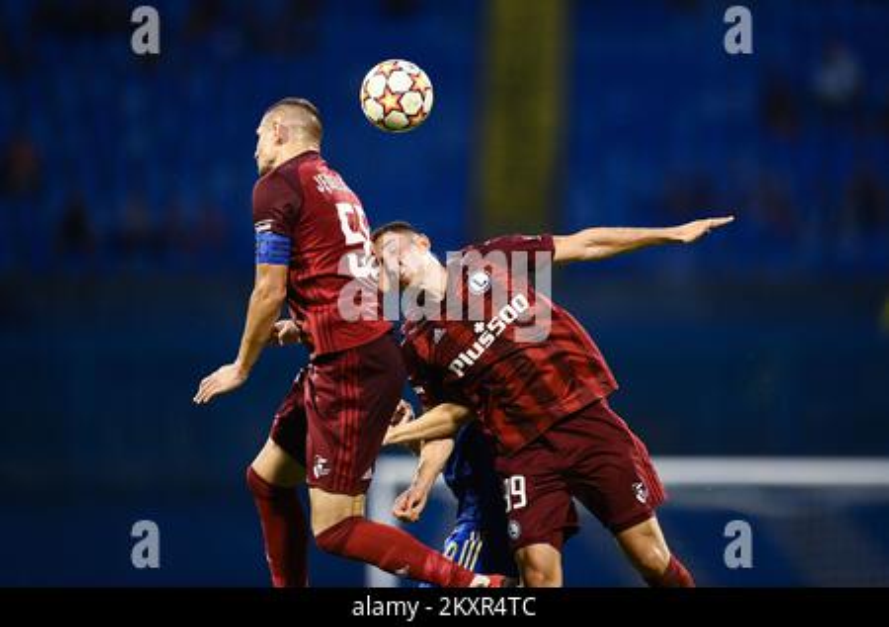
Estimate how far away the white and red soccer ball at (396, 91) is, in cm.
1250.8
